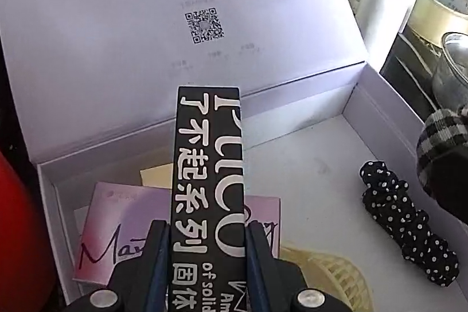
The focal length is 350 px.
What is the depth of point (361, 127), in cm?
24.8
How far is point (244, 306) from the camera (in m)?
0.103
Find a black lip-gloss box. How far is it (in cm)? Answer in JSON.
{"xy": [206, 297], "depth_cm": 10.3}
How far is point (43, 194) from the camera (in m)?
0.159
